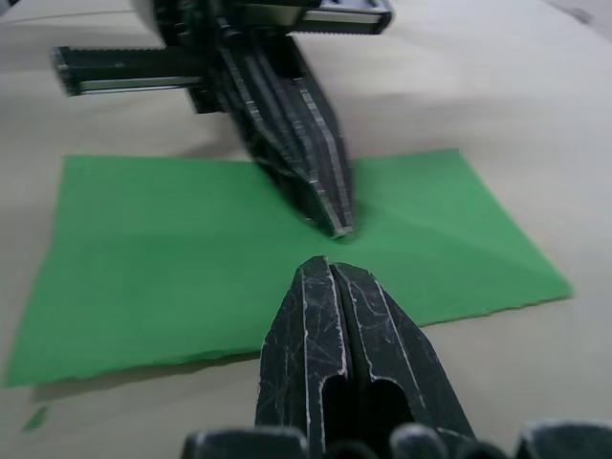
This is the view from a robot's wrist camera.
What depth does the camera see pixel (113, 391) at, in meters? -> 0.085 m
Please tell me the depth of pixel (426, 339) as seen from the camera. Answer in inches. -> 2.7 in
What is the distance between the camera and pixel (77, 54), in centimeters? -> 12.1 cm
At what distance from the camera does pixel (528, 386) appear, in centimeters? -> 8.8 cm
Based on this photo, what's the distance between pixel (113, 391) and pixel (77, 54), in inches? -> 4.1 in
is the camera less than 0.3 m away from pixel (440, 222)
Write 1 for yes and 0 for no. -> 1
